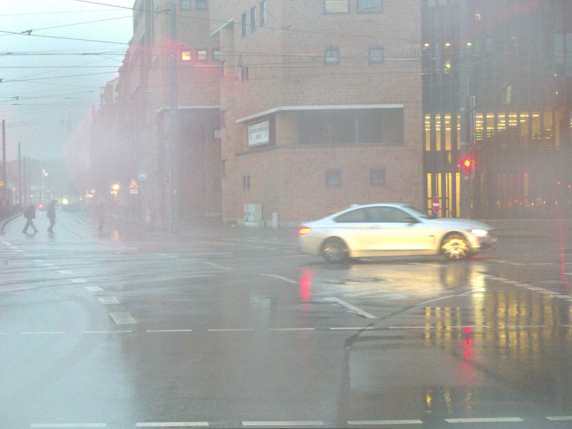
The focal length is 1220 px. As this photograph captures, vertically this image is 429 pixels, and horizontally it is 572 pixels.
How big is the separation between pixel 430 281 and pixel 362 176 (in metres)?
39.0

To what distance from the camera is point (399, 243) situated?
27979mm

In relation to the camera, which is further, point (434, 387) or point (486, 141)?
point (486, 141)

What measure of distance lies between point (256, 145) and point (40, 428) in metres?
69.0

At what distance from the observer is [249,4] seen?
7614cm

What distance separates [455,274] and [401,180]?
39040 millimetres

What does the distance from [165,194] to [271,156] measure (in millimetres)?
10287

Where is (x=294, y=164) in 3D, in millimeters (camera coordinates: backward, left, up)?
(-66725, -442, 2708)

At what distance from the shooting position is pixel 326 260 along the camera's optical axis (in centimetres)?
2873

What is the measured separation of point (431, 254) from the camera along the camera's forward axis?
91.3 feet

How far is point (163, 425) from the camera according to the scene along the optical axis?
27.3 feet

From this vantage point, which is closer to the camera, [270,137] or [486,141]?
[486,141]

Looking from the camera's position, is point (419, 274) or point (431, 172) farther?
point (431, 172)

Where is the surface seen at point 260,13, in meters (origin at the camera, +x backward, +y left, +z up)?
(-74.13, 1.56, 12.12)

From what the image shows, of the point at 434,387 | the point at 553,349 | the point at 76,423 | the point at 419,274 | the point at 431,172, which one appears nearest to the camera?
the point at 76,423

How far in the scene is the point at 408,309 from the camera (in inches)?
1096

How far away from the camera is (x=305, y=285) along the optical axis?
1137 inches

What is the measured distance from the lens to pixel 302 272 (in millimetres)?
28719

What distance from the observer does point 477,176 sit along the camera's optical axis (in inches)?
2292

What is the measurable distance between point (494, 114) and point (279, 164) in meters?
12.6

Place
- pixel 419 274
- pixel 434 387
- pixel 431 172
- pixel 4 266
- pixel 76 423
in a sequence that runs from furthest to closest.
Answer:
pixel 431 172 > pixel 4 266 > pixel 419 274 > pixel 434 387 > pixel 76 423

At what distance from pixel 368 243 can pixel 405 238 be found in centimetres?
88

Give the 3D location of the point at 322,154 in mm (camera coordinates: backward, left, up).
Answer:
(-66680, -1975, 3256)
